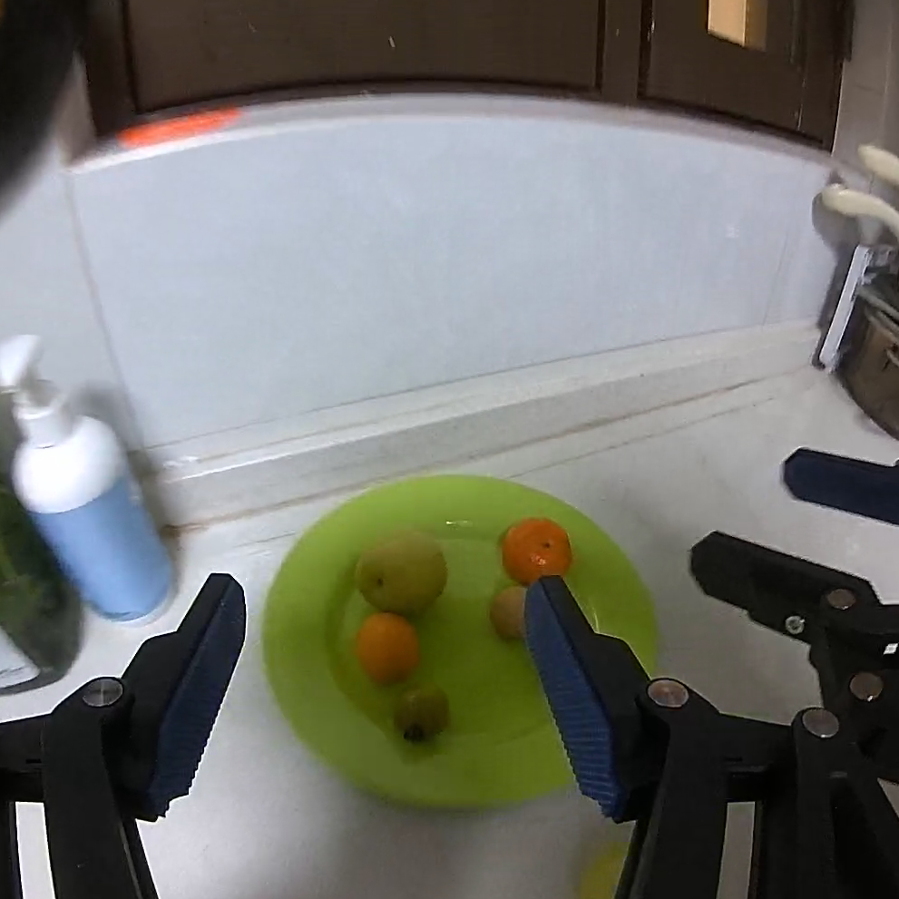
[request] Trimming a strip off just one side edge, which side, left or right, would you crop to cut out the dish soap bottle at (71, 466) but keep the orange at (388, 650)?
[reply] Left
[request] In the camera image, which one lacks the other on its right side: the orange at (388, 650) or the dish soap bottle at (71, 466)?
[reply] The orange
